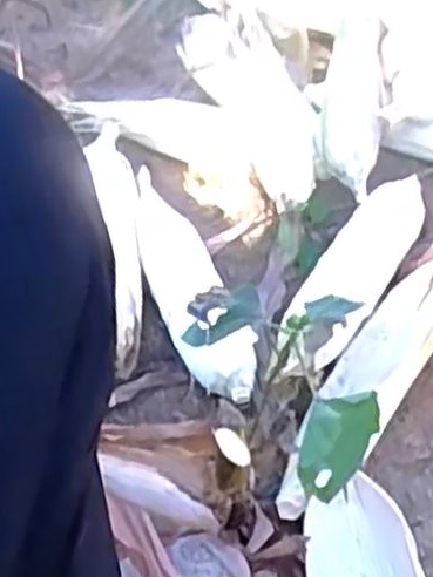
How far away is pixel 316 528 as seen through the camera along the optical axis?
66.7cm

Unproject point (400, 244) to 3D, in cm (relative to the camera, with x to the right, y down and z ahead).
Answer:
(16.2, -3.9, 80.9)

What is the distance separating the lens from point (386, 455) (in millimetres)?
700

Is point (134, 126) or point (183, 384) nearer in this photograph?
point (183, 384)

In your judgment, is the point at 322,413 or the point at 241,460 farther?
the point at 241,460

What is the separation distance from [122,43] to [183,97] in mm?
90

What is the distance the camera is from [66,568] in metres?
0.458

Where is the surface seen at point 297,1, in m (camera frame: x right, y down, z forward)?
(0.077, -0.272, 0.885)

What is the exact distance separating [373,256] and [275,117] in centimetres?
15.0

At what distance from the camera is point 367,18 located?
831 mm

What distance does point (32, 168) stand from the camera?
359 mm

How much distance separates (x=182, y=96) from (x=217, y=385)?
1.027ft

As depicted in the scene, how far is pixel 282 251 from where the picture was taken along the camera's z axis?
2.522ft

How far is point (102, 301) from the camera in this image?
0.378m

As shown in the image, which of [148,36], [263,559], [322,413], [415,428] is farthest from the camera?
[148,36]

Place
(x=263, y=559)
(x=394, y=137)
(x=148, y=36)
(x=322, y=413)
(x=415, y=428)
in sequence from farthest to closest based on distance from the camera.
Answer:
(x=148, y=36), (x=394, y=137), (x=415, y=428), (x=263, y=559), (x=322, y=413)

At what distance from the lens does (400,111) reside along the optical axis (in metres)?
0.785

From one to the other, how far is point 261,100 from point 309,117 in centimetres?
4.6

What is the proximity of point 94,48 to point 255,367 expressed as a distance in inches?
15.28

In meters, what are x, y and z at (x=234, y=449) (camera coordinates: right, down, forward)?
(0.011, 0.100, 0.566)

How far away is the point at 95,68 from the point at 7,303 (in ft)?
1.890

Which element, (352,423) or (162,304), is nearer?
(352,423)

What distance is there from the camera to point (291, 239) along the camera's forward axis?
2.529 ft
